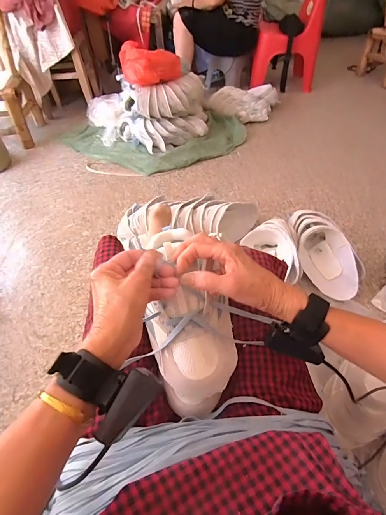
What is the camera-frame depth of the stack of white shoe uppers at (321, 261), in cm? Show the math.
Edge pixels: (296, 210), (354, 297)
Real size parallel to the image plane ≈ 34.1 cm
Size in pixels = sqrt((354 - 296)^2 + (297 - 210)^2) = 105 px
Focal length ≈ 290 px
Depth = focal length * real size / size in pixels = 290 * 34.1 / 105 = 94.2 cm
